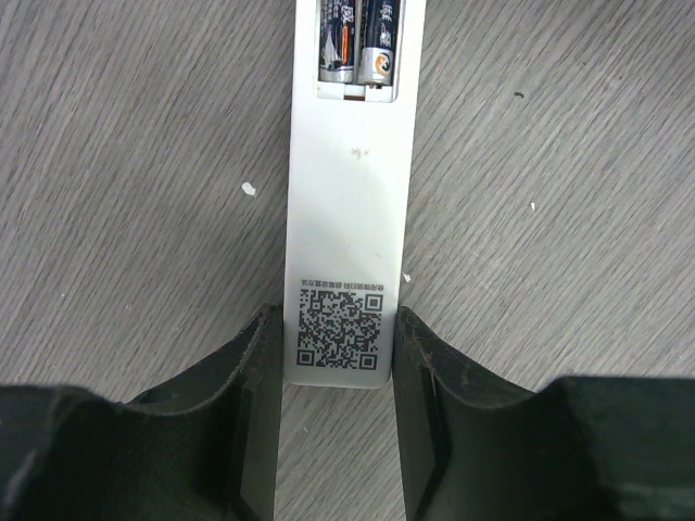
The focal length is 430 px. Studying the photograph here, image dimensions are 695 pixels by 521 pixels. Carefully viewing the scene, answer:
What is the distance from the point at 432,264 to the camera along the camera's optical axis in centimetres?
15.0

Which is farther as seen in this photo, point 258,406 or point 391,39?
point 391,39

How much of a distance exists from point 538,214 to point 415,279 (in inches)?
1.88

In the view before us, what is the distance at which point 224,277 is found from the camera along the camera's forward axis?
0.15 meters

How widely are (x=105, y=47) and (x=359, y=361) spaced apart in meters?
0.13

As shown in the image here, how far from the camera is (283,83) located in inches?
5.40

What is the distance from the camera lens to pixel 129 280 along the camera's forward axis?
14.9 centimetres

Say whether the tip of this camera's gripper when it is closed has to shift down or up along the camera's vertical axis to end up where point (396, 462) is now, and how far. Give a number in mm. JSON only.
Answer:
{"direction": "down", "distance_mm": 60}

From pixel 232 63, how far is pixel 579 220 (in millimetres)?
128

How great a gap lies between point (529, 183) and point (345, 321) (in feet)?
0.26

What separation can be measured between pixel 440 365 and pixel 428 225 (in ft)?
0.22

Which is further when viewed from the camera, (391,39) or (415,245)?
(415,245)

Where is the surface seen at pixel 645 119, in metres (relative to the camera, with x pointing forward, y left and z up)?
(0.140, -0.099, 0.048)

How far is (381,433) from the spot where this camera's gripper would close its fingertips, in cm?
5.1

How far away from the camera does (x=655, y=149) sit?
14.2 cm

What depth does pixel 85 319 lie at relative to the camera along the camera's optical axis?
0.15 m

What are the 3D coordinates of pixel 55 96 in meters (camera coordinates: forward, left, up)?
(0.137, 0.095, 0.054)

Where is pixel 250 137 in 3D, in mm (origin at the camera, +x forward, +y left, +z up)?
(140, 32, 41)

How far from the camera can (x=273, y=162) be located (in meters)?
0.14

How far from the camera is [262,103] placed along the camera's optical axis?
138 mm

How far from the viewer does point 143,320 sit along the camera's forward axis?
152 mm

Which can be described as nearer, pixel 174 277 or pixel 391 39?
pixel 391 39

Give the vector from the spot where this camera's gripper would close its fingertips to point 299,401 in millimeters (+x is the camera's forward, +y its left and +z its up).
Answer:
(10, 15, -33)

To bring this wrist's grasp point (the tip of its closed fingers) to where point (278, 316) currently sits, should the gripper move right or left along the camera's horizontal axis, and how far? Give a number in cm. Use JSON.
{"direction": "left", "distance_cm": 1.8}

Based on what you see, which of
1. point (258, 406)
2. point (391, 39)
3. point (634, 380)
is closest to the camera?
point (634, 380)

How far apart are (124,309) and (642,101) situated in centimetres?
19.1

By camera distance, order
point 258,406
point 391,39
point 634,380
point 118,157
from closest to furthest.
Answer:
point 634,380
point 258,406
point 391,39
point 118,157
